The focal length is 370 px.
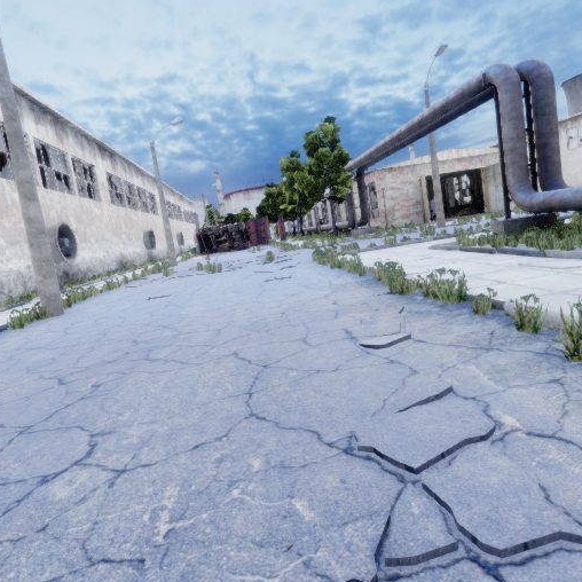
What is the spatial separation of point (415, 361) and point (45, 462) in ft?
9.86

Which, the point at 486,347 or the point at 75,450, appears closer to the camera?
the point at 75,450

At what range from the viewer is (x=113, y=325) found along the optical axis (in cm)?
719

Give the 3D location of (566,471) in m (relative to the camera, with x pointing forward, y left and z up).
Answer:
(1.86, -1.32, -0.85)

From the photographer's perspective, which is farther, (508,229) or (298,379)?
(508,229)

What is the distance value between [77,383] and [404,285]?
15.8ft

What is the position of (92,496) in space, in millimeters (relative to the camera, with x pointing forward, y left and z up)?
(2169, 1150, -1178)

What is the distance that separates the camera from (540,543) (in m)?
1.51

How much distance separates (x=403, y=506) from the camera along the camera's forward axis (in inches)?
68.4

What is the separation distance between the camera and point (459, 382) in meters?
2.89

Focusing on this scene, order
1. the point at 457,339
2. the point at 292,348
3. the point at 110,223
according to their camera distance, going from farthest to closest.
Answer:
the point at 110,223 → the point at 292,348 → the point at 457,339

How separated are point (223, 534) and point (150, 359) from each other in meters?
3.24

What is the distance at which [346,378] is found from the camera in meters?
3.25

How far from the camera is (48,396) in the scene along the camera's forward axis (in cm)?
386

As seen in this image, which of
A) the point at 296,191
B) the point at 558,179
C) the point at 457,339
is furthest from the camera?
the point at 296,191

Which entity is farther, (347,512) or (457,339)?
(457,339)

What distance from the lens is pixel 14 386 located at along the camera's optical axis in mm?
4361

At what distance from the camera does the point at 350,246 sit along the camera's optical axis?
48.6 feet

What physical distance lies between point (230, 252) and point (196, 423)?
3347cm

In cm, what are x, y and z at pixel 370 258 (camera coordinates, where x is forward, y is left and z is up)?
(1214, -262, 113)

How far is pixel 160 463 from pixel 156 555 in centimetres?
78

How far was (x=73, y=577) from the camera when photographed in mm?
1650

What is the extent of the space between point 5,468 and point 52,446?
294mm
